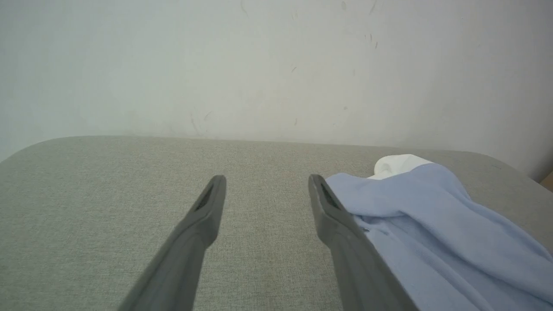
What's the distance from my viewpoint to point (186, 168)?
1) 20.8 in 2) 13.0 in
2
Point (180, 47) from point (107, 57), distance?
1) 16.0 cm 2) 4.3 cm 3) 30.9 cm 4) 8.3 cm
1
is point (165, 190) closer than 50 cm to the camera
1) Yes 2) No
1
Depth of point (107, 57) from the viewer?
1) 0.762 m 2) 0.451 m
2
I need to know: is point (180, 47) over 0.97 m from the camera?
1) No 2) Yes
1
